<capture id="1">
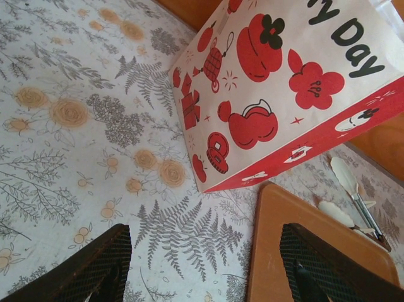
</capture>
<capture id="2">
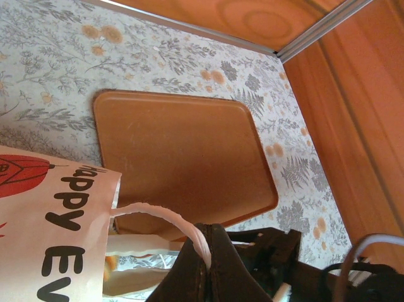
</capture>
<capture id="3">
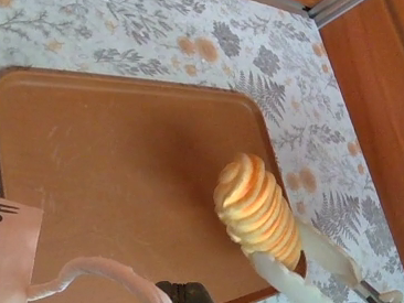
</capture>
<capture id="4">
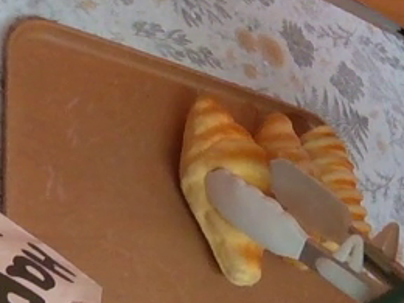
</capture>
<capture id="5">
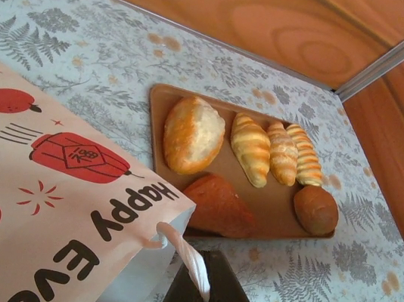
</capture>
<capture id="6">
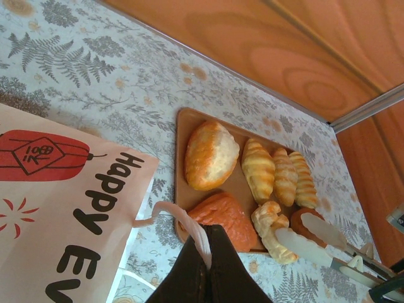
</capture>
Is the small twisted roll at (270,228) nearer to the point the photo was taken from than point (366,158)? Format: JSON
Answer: {"result": true}
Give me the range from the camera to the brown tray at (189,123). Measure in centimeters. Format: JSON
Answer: {"result_cm": 49.2}
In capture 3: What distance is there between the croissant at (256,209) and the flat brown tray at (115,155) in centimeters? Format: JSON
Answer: {"result_cm": 15.6}
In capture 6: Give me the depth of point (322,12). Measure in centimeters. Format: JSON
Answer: {"result_cm": 58.9}
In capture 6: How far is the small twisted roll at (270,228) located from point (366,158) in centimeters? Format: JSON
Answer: {"result_cm": 61.8}
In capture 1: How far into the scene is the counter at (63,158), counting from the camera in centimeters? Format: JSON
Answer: {"result_cm": 26.9}
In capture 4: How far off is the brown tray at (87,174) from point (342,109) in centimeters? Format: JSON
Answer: {"result_cm": 38.6}
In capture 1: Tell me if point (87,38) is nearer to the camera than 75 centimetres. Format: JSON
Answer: {"result": true}
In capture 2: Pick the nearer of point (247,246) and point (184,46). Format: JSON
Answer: {"result": "point (247,246)"}
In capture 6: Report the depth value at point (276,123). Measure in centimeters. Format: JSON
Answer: {"result_cm": 69.6}
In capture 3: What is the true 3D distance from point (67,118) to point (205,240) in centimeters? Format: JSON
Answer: {"result_cm": 20.5}
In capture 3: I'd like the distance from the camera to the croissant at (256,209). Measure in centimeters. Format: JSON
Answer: {"result_cm": 40.2}
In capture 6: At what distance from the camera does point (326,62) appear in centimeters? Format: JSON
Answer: {"result_cm": 72.3}
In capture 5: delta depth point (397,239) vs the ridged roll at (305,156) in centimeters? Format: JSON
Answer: {"result_cm": 11.7}
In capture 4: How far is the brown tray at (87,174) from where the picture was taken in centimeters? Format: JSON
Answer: {"result_cm": 43.1}
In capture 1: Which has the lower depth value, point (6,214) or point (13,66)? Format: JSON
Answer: {"result": "point (6,214)"}
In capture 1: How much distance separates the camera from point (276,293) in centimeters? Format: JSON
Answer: {"result_cm": 33.8}
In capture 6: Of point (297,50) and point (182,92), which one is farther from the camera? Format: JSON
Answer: {"result": "point (297,50)"}
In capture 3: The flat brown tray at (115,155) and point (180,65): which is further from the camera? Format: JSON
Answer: {"result": "point (180,65)"}
